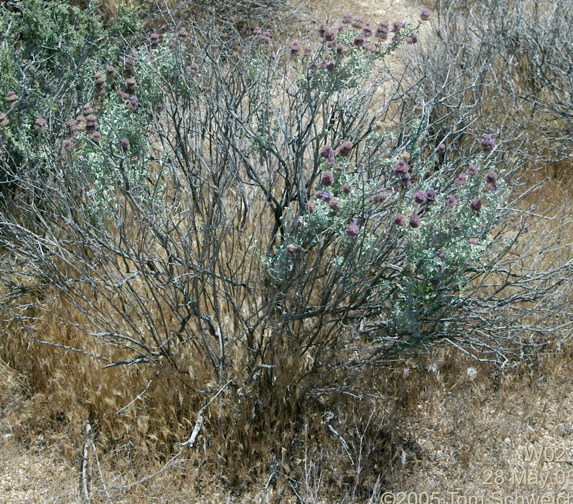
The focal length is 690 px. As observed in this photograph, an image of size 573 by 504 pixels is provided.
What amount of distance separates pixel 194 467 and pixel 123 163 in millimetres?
1552

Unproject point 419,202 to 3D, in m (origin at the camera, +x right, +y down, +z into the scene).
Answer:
(0.51, -0.19, 2.65)

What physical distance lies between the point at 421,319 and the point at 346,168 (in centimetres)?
84

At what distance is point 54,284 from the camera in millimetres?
3641

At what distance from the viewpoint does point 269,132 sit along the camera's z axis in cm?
356

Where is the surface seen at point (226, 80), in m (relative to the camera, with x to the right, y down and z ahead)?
(-0.40, -1.15, 4.63)

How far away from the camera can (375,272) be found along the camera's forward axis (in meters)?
3.16

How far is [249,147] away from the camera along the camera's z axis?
4121mm

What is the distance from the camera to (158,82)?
370cm

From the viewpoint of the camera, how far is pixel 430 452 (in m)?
3.52

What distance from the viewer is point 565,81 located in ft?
18.5

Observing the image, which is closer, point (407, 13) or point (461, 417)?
point (461, 417)

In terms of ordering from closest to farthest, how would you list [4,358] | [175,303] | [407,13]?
[175,303] → [4,358] → [407,13]

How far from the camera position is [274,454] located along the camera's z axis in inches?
134

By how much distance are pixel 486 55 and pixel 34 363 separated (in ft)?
13.6

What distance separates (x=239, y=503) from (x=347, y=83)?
2106 millimetres

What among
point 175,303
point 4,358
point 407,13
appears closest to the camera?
point 175,303

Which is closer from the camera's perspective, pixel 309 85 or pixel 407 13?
pixel 309 85

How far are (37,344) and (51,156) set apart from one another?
3.38 ft

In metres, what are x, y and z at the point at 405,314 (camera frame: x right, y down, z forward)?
(0.50, 0.26, 2.89)

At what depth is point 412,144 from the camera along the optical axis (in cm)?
388

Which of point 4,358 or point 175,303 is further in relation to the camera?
point 4,358

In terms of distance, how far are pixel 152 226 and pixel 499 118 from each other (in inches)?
140
